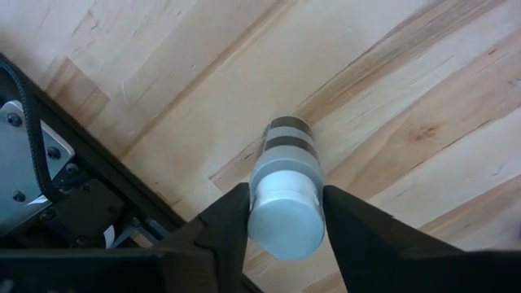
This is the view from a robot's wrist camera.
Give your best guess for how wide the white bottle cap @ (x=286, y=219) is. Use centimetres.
2.4 cm

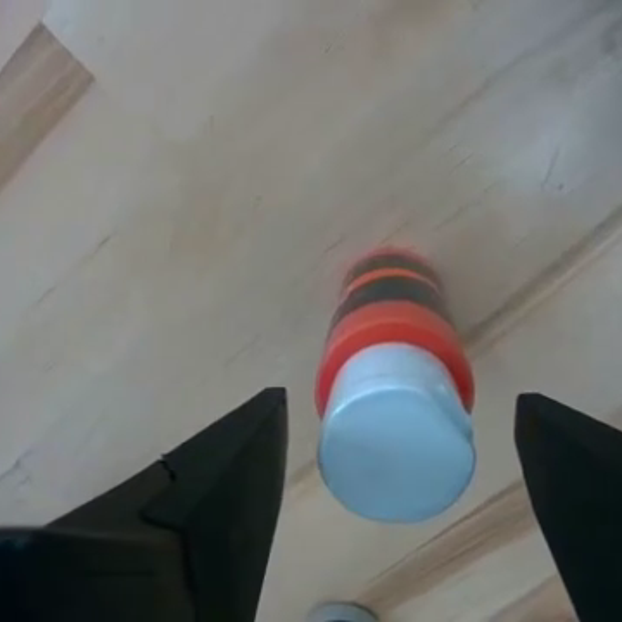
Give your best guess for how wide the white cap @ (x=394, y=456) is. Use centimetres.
2.5 cm

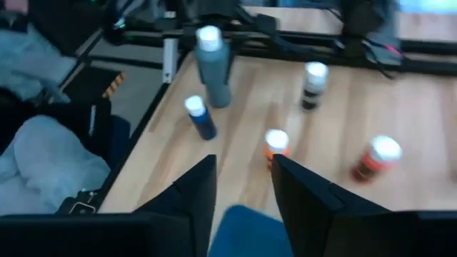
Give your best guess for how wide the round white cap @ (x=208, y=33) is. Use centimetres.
3.6 cm

